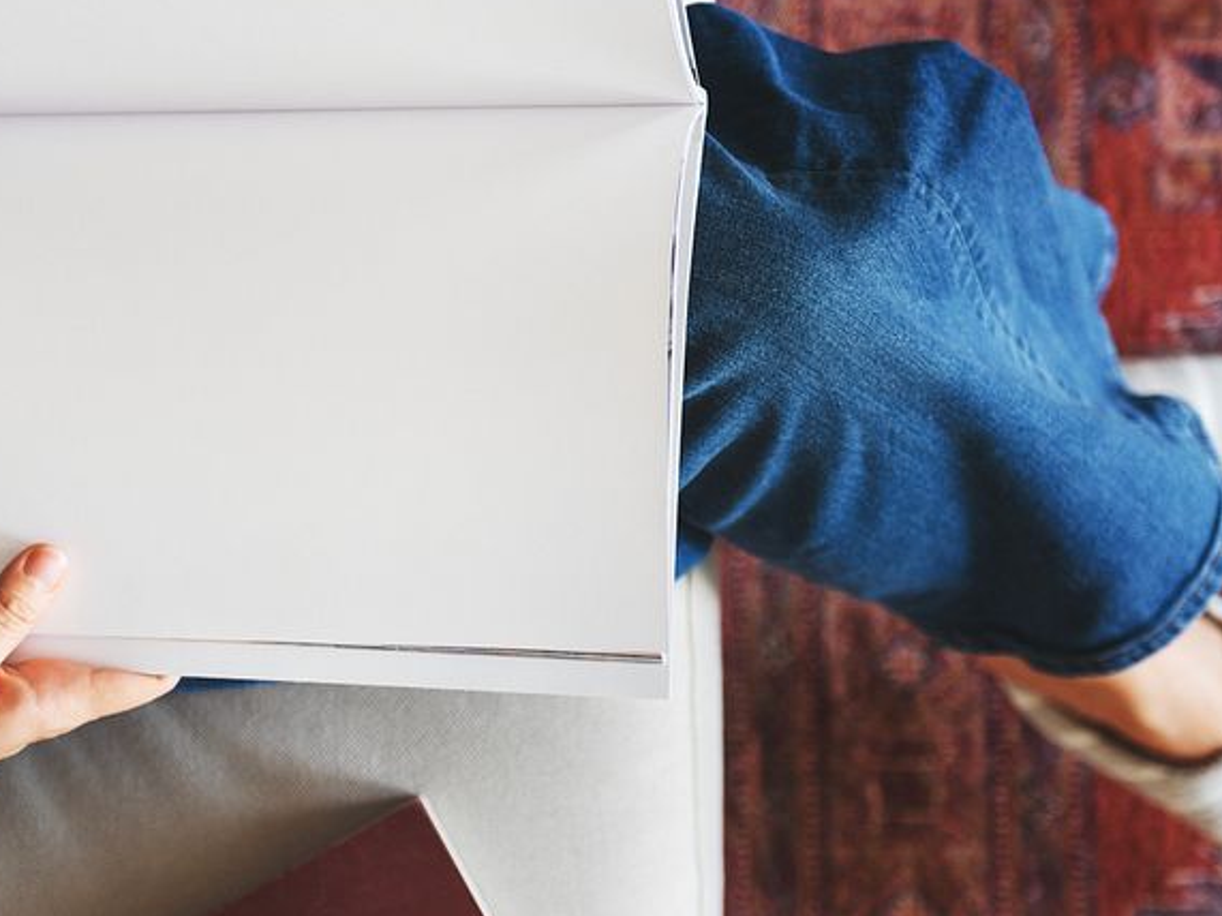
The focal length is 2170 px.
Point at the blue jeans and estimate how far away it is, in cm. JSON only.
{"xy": [923, 364], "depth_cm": 78.6}
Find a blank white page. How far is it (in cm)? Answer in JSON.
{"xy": [294, 371], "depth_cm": 74.7}
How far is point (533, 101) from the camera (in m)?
0.760
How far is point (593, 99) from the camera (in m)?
0.752
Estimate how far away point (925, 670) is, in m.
1.212
